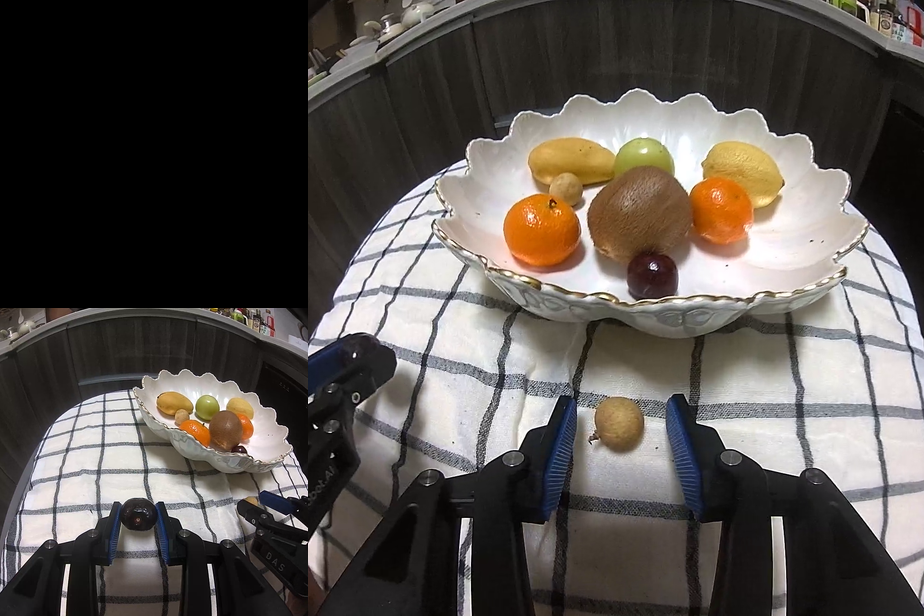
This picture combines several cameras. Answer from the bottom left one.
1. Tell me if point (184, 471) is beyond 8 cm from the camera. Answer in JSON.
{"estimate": true}
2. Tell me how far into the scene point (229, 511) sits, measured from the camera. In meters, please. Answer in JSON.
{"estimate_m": 0.157}
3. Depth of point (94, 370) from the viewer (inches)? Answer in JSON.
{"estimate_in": 23.0}
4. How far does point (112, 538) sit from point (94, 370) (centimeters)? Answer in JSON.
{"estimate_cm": 77.4}
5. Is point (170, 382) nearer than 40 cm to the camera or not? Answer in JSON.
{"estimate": true}
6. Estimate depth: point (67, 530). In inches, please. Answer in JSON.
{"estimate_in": 5.0}
